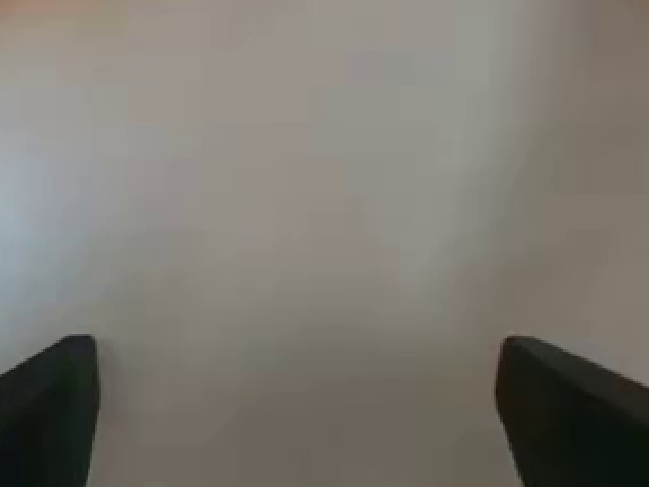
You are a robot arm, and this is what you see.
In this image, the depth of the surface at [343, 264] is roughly 0.123m.
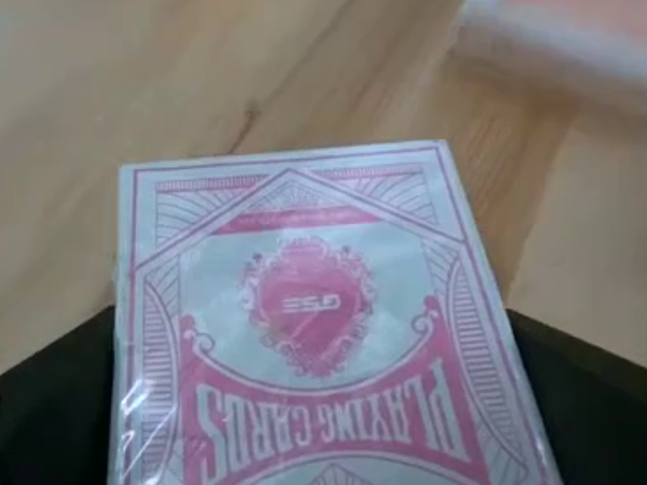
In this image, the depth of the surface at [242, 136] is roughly 0.152m.
